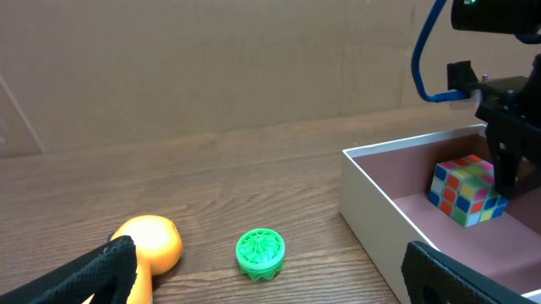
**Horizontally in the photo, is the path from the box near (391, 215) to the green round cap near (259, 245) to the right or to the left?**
left

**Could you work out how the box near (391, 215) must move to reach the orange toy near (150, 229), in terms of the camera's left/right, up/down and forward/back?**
left by 8.8 inches, then down by 0.9 inches, then forward by 1.5 inches

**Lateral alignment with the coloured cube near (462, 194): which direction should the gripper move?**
right

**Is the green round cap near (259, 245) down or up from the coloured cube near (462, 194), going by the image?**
down

